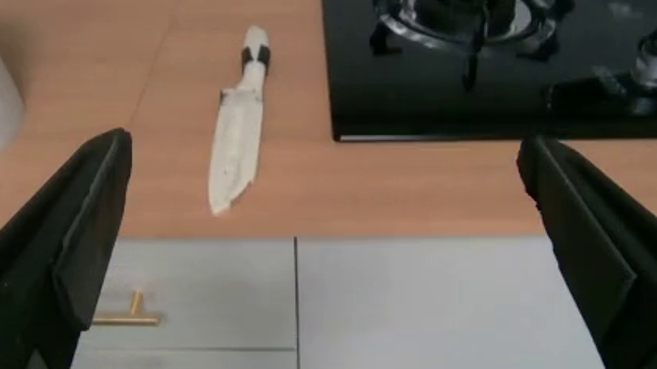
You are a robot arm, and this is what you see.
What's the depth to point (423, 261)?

~19.5in

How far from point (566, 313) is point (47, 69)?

~25.4in

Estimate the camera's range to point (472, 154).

~18.6in

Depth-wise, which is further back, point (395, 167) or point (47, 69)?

point (47, 69)

